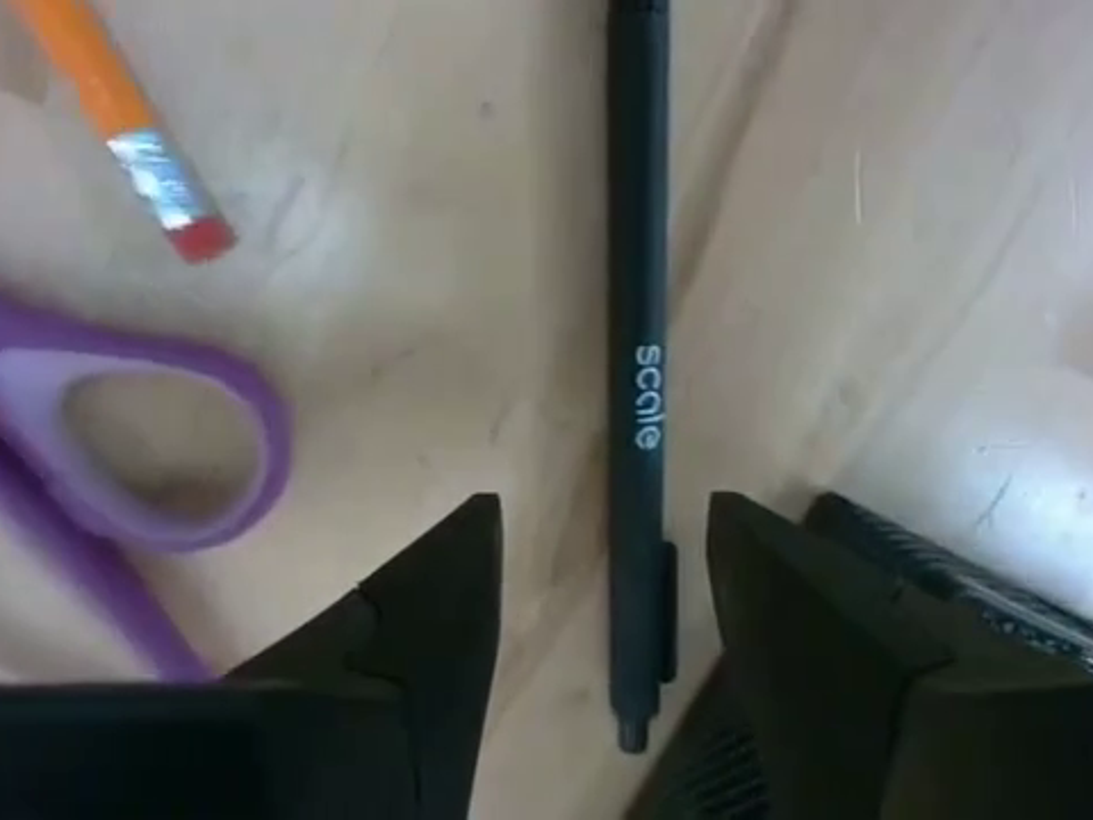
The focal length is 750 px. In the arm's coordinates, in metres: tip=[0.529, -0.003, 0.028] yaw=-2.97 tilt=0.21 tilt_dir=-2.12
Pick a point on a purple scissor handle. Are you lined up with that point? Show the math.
Purple scissor handle: pixel (42, 465)
Where the gripper would land: (584, 480)
Error right in the picture ≈ -0.088 m
Error up in the picture ≈ 0.008 m
Picture right, in the arm's axes = (cos(yaw), sin(yaw)) = (cos(-2.97), sin(-2.97)) = (-0.985, -0.171)
Picture up, in the arm's axes = (-sin(yaw), cos(yaw)) = (0.171, -0.985)
Move = error right × picture right + error up × picture up = -0.088 × (-0.985, -0.171) + 0.008 × (0.171, -0.985) = (0.088, 0.007) m
Target = tip + move = (0.529, -0.003) + (0.088, 0.007) = (0.617, 0.004) m
Length of the move = √(0.088² + 0.007²) = 0.088 m
Lined up (within 0.02 m)? 0.088 ≥ 0.02, so no
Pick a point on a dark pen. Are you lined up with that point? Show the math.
Dark pen: pixel (638, 374)
Where the gripper would land: (584, 480)
Error right in the picture ≈ 0.008 m
Error up in the picture ≈ 0.021 m
Picture right, in the arm's axes = (cos(yaw), sin(yaw)) = (cos(-2.97), sin(-2.97)) = (-0.985, -0.171)
Picture up, in the arm's axes = (-sin(yaw), cos(yaw)) = (0.171, -0.985)
Move = error right × picture right + error up × picture up = 0.008 × (-0.985, -0.171) + 0.021 × (0.171, -0.985) = (-0.004, -0.022) m
Target = tip + move = (0.529, -0.003) + (-0.004, -0.022) = (0.525, -0.025) m
Length of the move = √((-0.004)² + (-0.022)²) = 0.022 m
Lined up (within 0.02 m)? 0.022 ≥ 0.02, so no
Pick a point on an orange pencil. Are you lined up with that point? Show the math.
Orange pencil: pixel (124, 121)
Where the gripper would land: (584, 480)
Error right in the picture ≈ -0.071 m
Error up in the picture ≈ 0.060 m
Picture right, in the arm's axes = (cos(yaw), sin(yaw)) = (cos(-2.97), sin(-2.97)) = (-0.985, -0.171)
Picture up, in the arm's axes = (-sin(yaw), cos(yaw)) = (0.171, -0.985)
Move = error right × picture right + error up × picture up = -0.071 × (-0.985, -0.171) + 0.060 × (0.171, -0.985) = (0.080, -0.047) m
Target = tip + move = (0.529, -0.003) + (0.080, -0.047) = (0.609, -0.050) m
Length of the move = √(0.080² + (-0.047)²) = 0.093 m
Lined up (within 0.02 m)? 0.093 ≥ 0.02, so no
